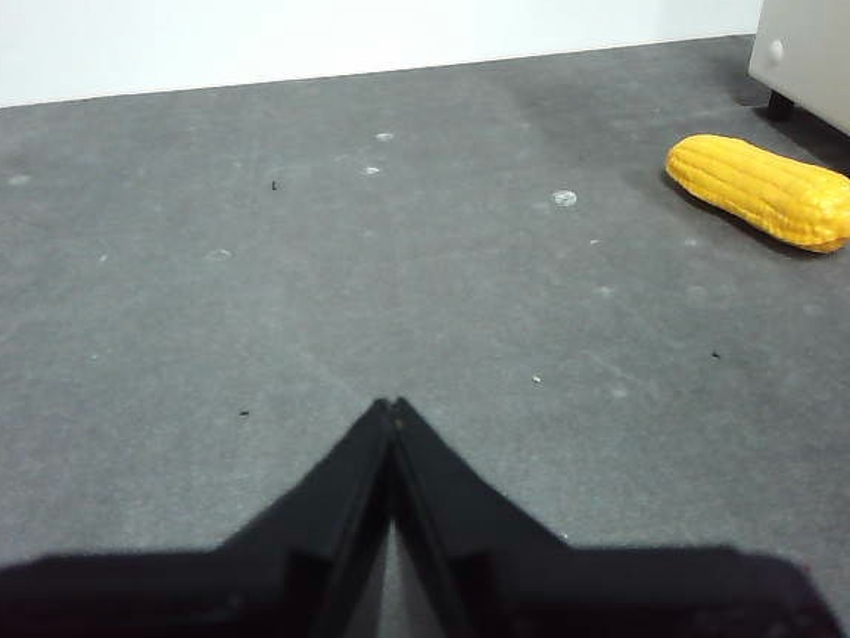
<question>How far does the hand have to reach forward to get level with the yellow corn cob at pixel (760,192) in cm? Answer in JSON.</question>
<answer>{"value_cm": 27}</answer>
<question>Tell me whether the yellow corn cob at pixel (760,192) is left or right of the end effector. Answer in JSON.</question>
<answer>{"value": "right"}</answer>
